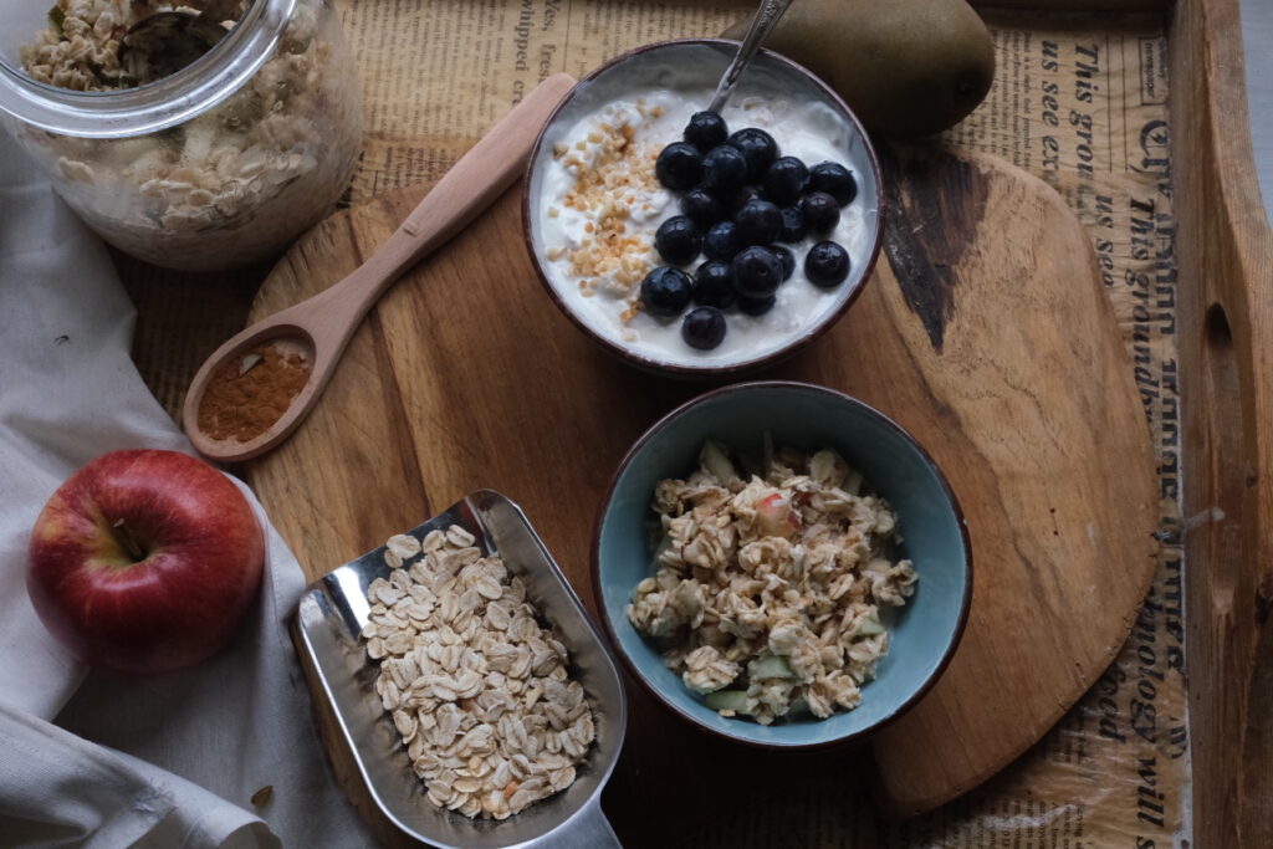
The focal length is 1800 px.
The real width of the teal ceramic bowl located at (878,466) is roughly 12 cm.
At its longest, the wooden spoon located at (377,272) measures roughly 18 cm.
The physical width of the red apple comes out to 8 cm.
